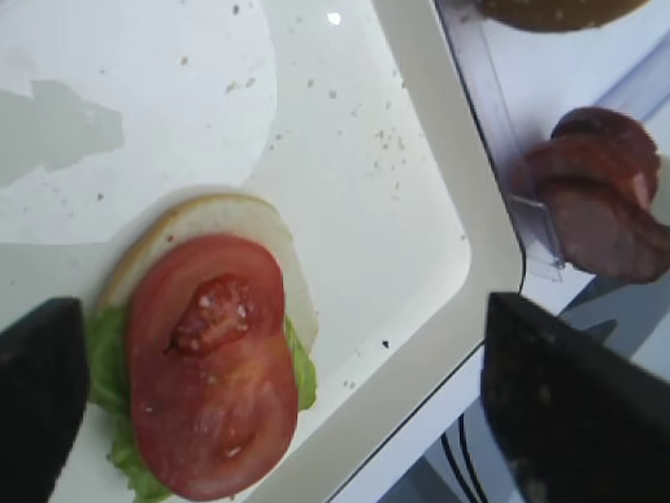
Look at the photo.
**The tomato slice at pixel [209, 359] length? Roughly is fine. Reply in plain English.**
I make the tomato slice at pixel [209, 359] about 91 millimetres.

